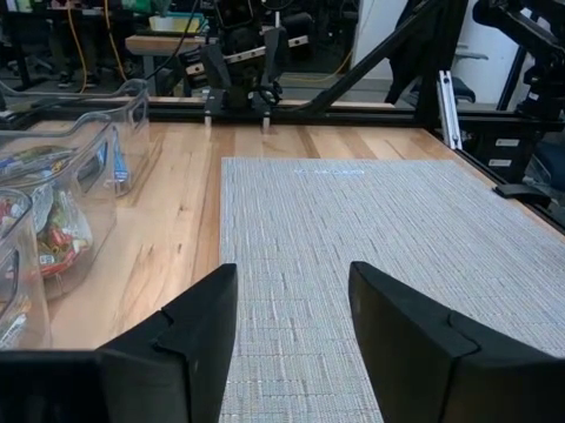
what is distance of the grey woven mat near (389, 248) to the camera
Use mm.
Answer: 392 mm
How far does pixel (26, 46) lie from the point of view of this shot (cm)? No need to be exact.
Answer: 354 cm
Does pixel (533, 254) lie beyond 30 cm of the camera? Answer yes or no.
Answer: yes
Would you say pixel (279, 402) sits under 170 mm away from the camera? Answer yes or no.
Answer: no
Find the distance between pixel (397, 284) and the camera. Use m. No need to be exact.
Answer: 0.09 m
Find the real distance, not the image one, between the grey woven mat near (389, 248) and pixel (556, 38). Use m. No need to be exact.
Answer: 0.63 m
